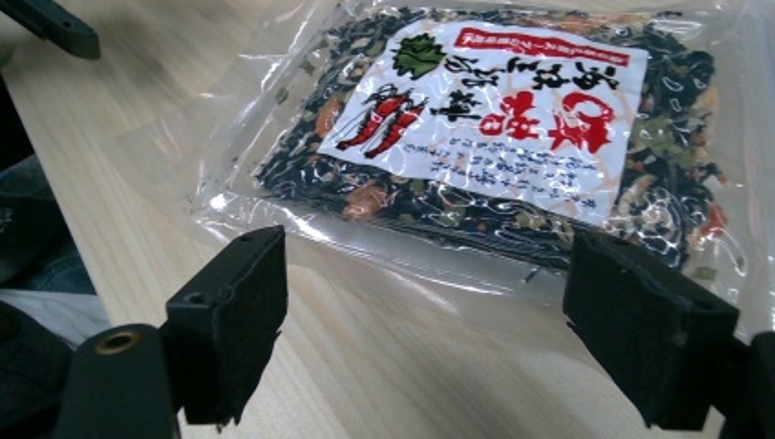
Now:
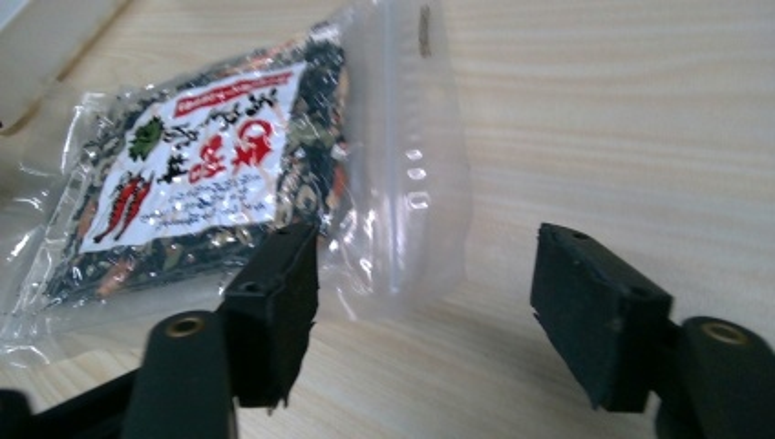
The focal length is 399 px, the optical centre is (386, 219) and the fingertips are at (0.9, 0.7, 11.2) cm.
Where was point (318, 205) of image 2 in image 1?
[676, 237]
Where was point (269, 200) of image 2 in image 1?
[605, 202]
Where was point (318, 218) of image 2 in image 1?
[673, 252]
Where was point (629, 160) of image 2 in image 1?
out of view
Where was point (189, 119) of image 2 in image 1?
[479, 56]
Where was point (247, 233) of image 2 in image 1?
[570, 230]
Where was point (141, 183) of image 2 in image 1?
[408, 105]
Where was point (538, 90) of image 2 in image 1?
out of view
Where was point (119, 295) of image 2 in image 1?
[372, 226]
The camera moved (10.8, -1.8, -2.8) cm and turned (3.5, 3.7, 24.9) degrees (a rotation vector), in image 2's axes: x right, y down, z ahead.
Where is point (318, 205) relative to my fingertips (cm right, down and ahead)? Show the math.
In image 1: (676, 237)
Lens distortion: small
Corrected for the turn = (676, 237) rotated by (-3.5, -3.7, -24.9) degrees = (625, 147)
Shift in x = 625 − 318 = 307 px
Pixels from centre = 625 − 386 = 239 px
Depth = (focal length × move right − pixels from centre × move ahead) / shift = (399 × 10.8 − 239 × (-2.8)) / 307 = (4309.2 − (-669.2)) / 307 = 4978.4 / 307 = 16.2 cm
Right of the camera = (x − centre x) × depth / focal length = (318 − 386) × 16.2 / 399 = -2.8 cm
Down from the camera = (y − centre y) × depth / focal length = (205 − 219) × 16.2 / 399 = -0.6 cm
Offset = (right, down, depth) − fingertips = (-2.8, -0.6, 16.2) − (0.9, 0.7, 11.2) = (-3.7, -1.3, 5.0) cm
Is that point where the fingertips would close? no
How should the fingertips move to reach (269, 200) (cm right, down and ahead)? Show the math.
In image 1: (605, 202)
Lens distortion: small
Corrected for the turn = (605, 202) rotated by (-3.5, -3.7, -24.9) degrees = (551, 144)
Shift in x = 551 − 269 = 282 px
Pixels from centre = 551 − 386 = 165 px
Depth = (focal length × move right − pixels from centre × move ahead) / shift = (399 × 10.8 − 165 × (-2.8)) / 282 = (4309.2 − (-462)) / 282 = 4771.2 / 282 = 16.9 cm
Right of the camera = (x − centre x) × depth / focal length = (269 − 386) × 16.9 / 399 = -5.0 cm
Down from the camera = (y − centre y) × depth / focal length = (200 − 219) × 16.9 / 399 = -0.8 cm
Offset = (right, down, depth) − fingertips = (-5.0, -0.8, 16.9) − (0.9, 0.7, 11.2) = (-5.9, -1.5, 5.7) cm
Is that point where the fingertips would close? no
